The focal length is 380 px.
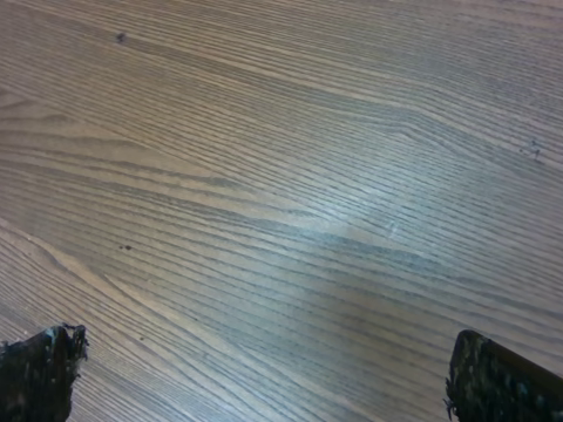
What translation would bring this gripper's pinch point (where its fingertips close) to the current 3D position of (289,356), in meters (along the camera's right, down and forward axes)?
(0.009, 0.079, 0.202)

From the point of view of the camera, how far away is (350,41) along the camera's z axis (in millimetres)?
309

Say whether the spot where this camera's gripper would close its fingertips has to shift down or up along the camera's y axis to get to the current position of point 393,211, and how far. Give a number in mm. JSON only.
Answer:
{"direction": "up", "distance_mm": 34}

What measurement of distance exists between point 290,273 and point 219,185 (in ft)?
0.309

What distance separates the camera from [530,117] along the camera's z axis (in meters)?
0.277

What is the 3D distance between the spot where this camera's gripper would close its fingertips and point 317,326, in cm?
20.9

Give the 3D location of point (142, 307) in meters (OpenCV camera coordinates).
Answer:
(-0.121, 0.084, 0.326)

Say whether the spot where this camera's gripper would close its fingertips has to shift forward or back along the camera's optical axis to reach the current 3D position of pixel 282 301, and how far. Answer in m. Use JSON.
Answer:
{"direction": "forward", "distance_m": 0.207}

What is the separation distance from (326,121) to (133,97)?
18.0 centimetres

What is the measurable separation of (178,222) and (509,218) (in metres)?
0.256

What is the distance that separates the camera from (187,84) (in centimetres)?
33.6

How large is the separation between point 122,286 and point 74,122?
16.5cm

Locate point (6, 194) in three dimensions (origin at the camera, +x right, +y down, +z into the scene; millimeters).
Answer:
(-274, -17, 367)

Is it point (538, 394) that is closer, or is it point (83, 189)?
point (538, 394)

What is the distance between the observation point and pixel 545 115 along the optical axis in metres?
0.275

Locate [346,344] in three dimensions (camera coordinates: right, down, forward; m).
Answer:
(0.049, 0.100, 0.289)

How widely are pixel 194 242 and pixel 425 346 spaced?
19.7cm

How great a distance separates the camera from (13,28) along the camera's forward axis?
383 millimetres

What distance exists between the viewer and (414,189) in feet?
0.948

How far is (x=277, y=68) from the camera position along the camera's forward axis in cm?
31.9

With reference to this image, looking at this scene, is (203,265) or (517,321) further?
(203,265)

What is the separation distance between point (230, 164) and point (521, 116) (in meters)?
0.222

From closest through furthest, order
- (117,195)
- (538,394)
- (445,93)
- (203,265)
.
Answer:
(538,394) → (445,93) → (203,265) → (117,195)

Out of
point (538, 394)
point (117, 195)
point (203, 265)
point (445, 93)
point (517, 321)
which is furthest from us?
point (117, 195)

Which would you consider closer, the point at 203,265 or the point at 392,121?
the point at 392,121

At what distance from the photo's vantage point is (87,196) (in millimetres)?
347

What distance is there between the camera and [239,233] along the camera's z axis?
1.030 feet
